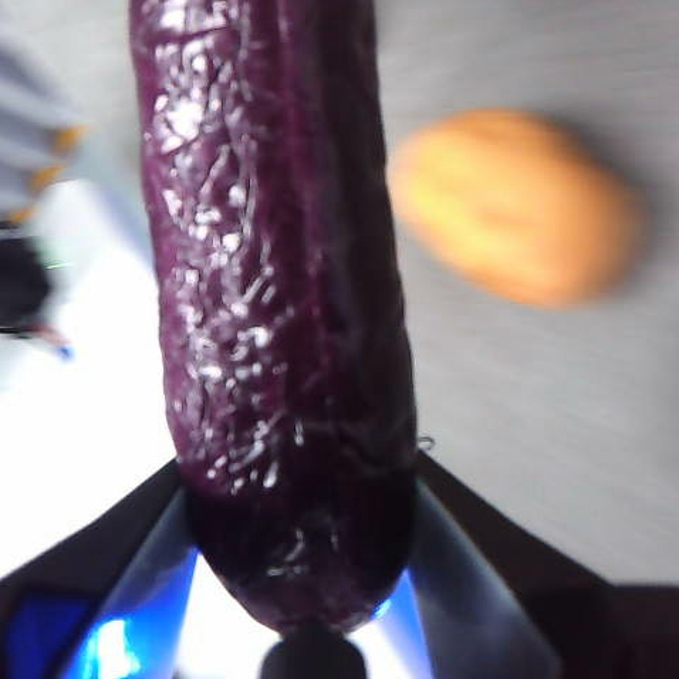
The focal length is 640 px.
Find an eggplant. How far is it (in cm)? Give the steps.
Location: (273, 294)
Edge pixels: (161, 322), (403, 297)
Apparent span = √((403 - 161)² + (322 - 297)²) = 243 px
True span ≈ 3.8 cm
Depth = focal length × true span / apparent span = 640 × 3.8 / 243 = 10.0 cm
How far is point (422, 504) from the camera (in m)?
0.109
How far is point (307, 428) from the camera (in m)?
0.096
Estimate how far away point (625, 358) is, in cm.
25.5
